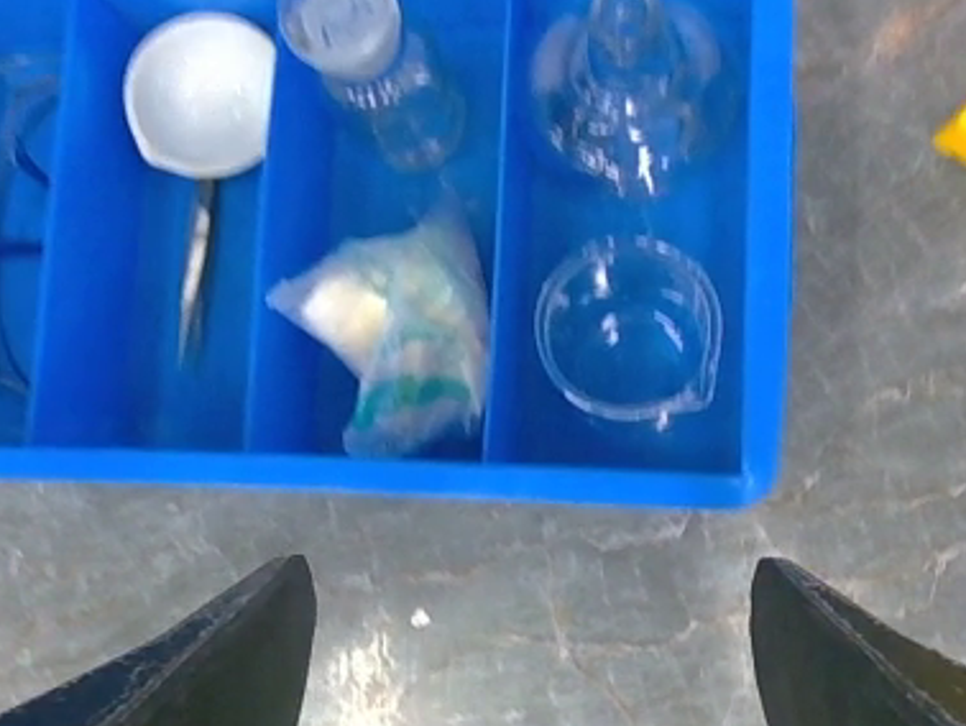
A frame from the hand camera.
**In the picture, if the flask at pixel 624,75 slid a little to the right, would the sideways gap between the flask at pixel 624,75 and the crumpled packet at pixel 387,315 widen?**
yes

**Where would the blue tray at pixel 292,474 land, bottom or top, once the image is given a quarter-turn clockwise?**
top

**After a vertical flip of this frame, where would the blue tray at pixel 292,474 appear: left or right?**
left

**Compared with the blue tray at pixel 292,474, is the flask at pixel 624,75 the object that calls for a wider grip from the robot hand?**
no

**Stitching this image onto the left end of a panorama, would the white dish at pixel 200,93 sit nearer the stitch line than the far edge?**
no

